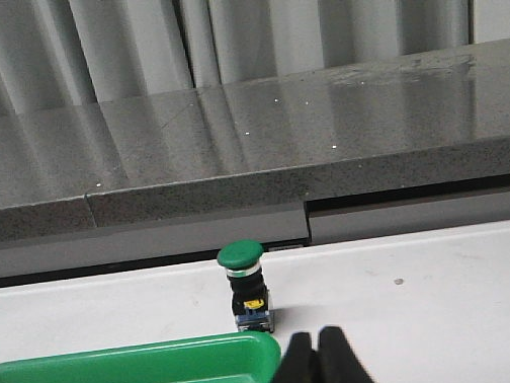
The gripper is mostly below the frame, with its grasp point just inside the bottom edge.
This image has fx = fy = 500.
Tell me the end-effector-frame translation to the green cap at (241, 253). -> 0.062 m to the left, 0.089 m down, 0.276 m forward
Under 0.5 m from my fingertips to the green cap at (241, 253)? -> yes
